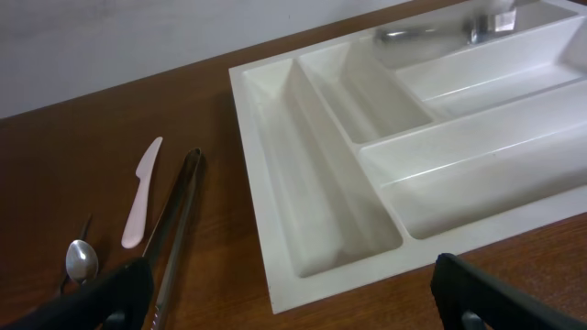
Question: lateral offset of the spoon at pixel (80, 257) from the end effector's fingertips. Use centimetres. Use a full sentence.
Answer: The lateral move that lines the hand up with the spoon at pixel (80, 257) is 18.9 cm left.

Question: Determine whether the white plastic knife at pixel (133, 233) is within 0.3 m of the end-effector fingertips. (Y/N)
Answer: Y

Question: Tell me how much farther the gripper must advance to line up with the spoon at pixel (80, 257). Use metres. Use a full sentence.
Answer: Only counting the approach direction, the spoon at pixel (80, 257) is forward of the fingertip plane by 0.127 m.

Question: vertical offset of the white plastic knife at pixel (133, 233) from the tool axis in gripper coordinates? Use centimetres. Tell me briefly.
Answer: Move 11.6 cm down.

